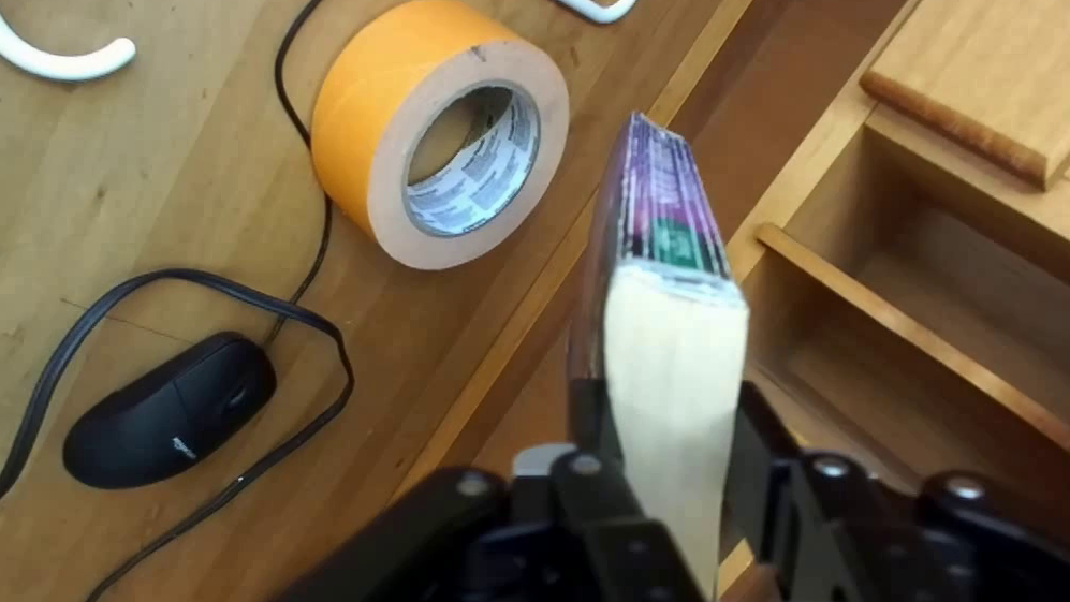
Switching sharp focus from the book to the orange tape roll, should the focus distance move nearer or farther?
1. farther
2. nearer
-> 1.
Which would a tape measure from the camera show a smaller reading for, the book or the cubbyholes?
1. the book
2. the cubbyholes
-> 1.
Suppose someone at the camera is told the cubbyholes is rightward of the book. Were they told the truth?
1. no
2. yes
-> 2.
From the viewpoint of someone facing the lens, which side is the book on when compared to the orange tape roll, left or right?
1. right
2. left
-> 2.
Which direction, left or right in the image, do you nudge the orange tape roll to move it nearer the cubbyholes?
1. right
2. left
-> 1.
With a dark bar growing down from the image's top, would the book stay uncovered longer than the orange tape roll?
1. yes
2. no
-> 1.
